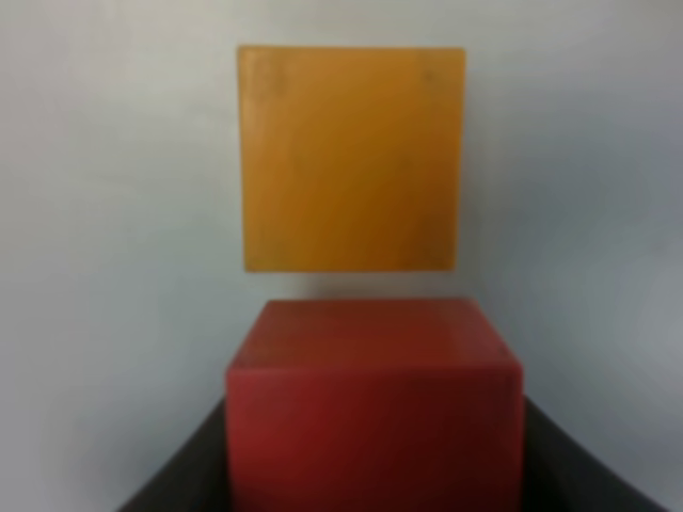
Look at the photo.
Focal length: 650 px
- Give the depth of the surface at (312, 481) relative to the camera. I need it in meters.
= 0.103
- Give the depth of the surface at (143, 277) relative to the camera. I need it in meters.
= 0.156
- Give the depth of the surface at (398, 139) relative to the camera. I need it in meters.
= 0.121
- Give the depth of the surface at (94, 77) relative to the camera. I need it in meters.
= 0.148
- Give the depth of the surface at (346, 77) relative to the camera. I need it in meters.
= 0.118
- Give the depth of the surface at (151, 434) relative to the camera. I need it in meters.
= 0.108
